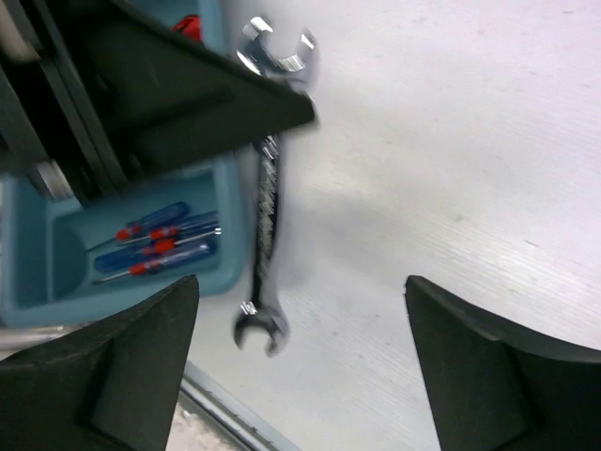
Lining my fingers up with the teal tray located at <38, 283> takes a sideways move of 0.303 m to the left.
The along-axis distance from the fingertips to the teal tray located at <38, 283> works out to 0.153 m.
